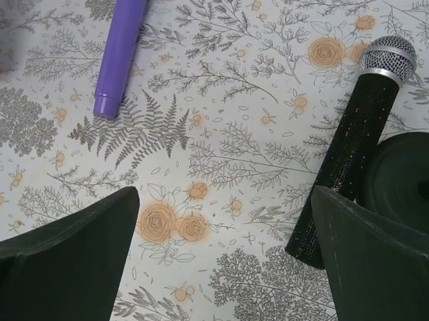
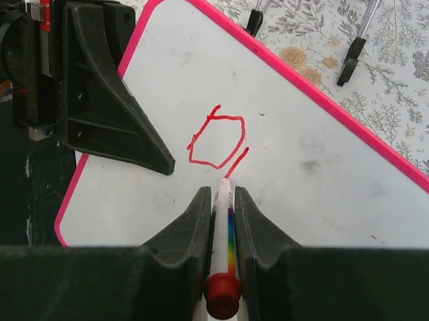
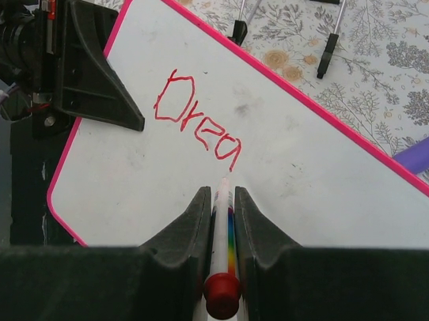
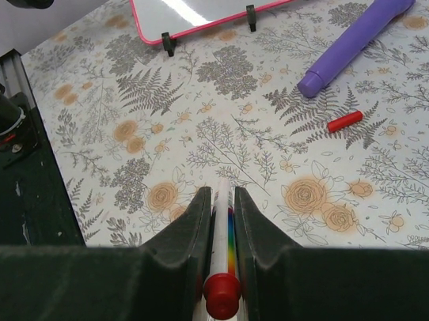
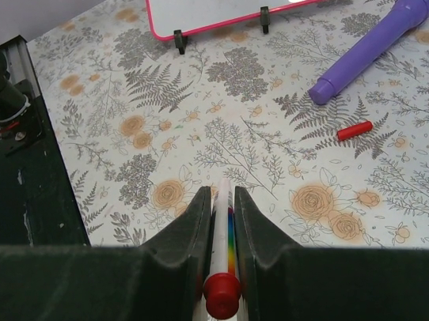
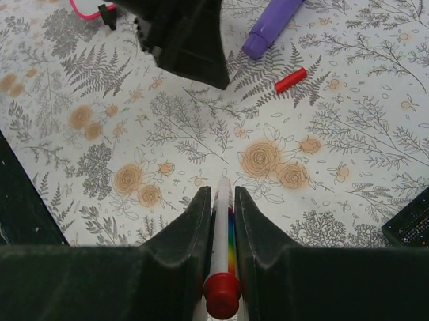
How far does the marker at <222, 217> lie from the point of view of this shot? roughly 122 millimeters
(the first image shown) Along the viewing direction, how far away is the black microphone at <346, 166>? roughly 273 millimeters
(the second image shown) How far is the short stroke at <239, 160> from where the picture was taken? roughly 202 millimeters
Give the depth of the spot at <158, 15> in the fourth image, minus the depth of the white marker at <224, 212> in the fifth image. 410 millimeters
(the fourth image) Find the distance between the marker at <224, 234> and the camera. roughly 107 millimeters
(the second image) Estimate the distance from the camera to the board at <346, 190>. roughly 178 millimeters
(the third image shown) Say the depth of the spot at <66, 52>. roughly 273 millimeters
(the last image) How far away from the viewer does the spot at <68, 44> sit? roughly 551 millimeters
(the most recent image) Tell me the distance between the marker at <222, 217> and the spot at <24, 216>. roughly 418 millimeters
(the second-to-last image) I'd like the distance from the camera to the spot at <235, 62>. roughly 492 millimeters
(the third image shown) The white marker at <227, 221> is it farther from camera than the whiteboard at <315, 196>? no
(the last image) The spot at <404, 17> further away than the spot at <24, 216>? no
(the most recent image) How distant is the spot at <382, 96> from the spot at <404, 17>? roughly 111 millimeters
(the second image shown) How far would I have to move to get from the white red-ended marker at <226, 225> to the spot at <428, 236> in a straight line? roughly 130 millimeters
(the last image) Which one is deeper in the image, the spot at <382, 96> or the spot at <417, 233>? the spot at <382, 96>
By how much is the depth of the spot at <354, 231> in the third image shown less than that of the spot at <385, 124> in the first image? 87 millimeters
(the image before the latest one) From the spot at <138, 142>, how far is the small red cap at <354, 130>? roughly 288 millimeters
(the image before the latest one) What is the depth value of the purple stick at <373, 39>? roughly 391 millimeters
